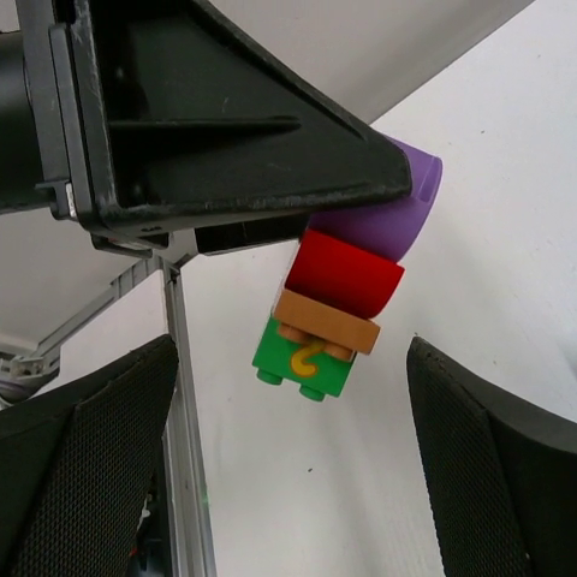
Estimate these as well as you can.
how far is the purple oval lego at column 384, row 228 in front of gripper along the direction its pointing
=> 22 mm
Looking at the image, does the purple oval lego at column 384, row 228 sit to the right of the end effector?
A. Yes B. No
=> A.
